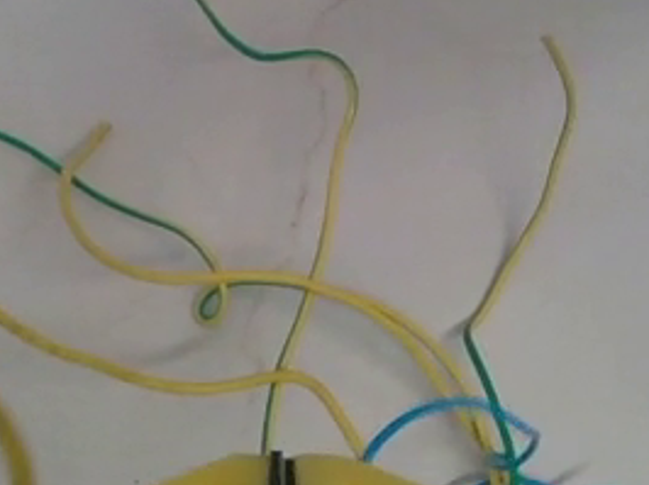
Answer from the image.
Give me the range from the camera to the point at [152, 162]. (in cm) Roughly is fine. About 32 cm.
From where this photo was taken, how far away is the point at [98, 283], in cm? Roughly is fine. That's 30 cm.
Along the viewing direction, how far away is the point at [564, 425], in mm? Somewhere near 303 mm.
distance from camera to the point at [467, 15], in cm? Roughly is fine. Somewhere near 38 cm.
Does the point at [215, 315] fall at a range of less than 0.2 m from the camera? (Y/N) N
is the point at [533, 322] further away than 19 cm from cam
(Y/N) Y
